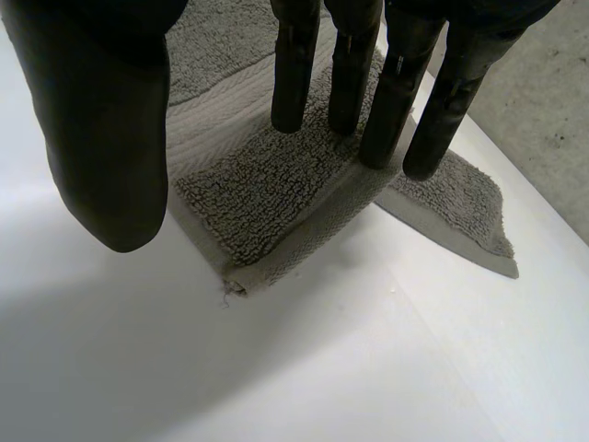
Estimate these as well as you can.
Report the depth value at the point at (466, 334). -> The range from the camera to the point at (466, 334) is 8.2 inches.
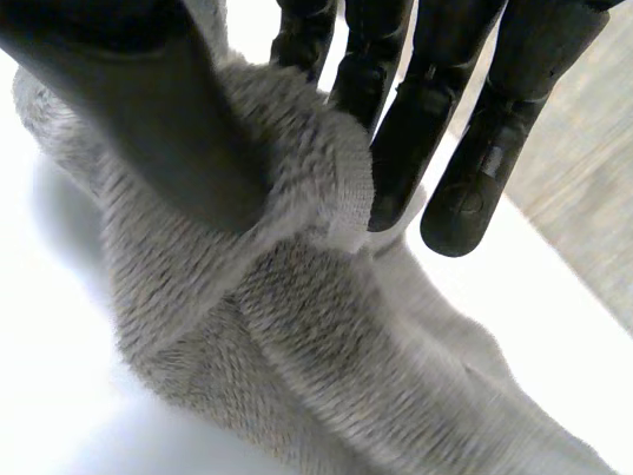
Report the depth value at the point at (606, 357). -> The range from the camera to the point at (606, 357) is 21.4 inches.
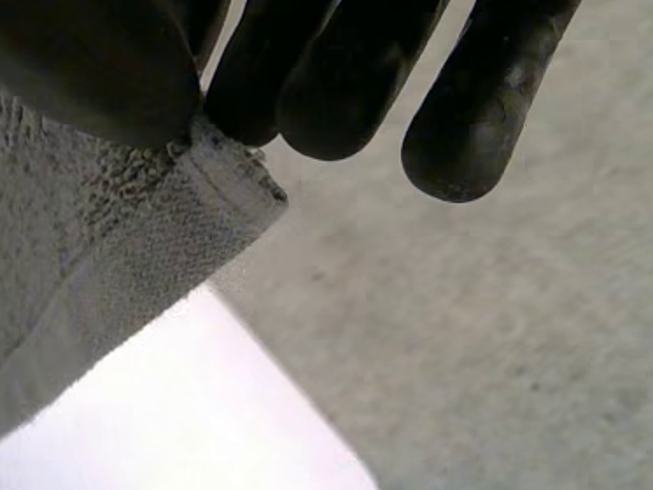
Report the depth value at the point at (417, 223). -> The range from the camera to the point at (417, 223) is 29.0 inches.
